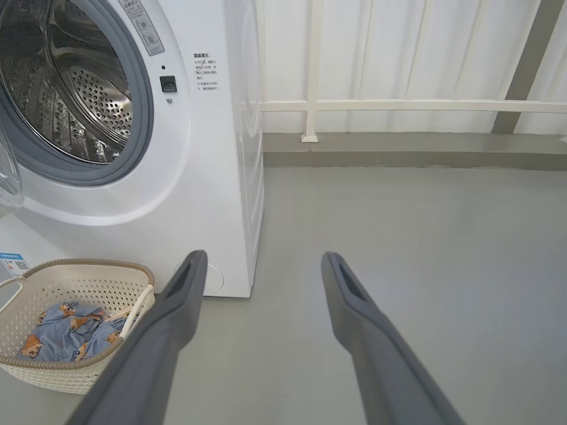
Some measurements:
Point (318, 161) has a depth from the camera of 123 cm.
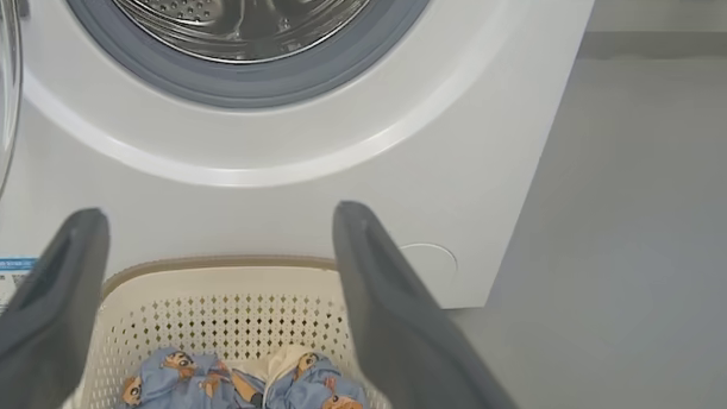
Point (364, 180) has a depth from the camera of 59 cm.
